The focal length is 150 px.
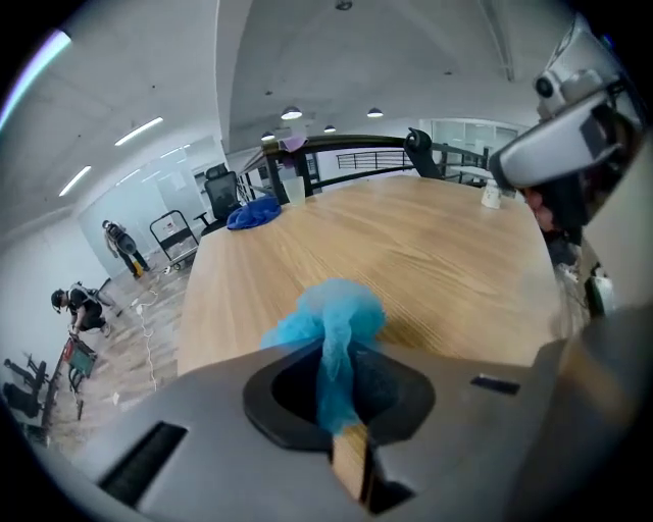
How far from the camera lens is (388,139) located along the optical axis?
856 millimetres

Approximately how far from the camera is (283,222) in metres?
0.434

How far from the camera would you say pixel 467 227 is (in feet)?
0.939

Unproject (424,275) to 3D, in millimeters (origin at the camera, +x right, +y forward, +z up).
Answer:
(134, 196, -24)

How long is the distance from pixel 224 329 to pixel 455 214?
0.560 meters

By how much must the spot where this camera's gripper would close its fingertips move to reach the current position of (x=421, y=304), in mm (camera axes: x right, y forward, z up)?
(101, 51, -1)

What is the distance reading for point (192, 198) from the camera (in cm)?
337.3

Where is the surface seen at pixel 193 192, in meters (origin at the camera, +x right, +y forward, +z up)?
(-3.883, 3.338, 1.900)

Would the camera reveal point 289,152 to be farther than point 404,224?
Yes

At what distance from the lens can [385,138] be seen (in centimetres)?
84.2

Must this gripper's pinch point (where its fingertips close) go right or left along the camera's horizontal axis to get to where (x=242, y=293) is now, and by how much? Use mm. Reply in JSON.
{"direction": "left", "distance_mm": 143}

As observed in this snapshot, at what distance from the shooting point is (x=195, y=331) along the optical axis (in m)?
0.163

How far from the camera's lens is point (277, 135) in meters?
4.788

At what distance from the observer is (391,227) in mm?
323

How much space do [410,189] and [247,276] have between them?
0.690m

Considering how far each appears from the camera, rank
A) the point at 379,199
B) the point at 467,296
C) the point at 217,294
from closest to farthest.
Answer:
the point at 467,296, the point at 217,294, the point at 379,199

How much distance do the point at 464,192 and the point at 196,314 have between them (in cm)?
95.6

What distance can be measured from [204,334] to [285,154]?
0.769 metres

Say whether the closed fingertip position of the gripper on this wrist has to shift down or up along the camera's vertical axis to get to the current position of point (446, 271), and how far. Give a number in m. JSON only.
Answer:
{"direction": "up", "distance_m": 0.034}

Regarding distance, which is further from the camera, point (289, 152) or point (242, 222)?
point (289, 152)

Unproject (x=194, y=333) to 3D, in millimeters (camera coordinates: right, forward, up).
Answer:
(-189, 161, -106)

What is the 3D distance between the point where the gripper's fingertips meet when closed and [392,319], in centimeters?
7.5

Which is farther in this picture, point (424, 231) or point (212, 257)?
point (212, 257)

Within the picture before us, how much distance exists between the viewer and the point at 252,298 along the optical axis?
207 millimetres

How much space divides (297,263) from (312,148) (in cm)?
70.0

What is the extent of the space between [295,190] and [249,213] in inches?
7.89

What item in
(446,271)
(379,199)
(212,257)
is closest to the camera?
(446,271)
